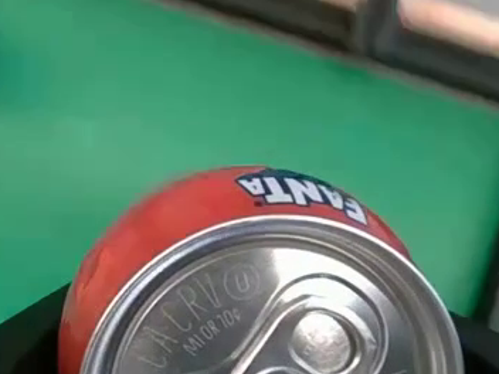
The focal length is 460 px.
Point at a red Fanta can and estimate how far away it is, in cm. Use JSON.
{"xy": [271, 319], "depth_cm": 5.9}
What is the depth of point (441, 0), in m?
0.243
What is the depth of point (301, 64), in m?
0.246
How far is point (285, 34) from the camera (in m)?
0.246
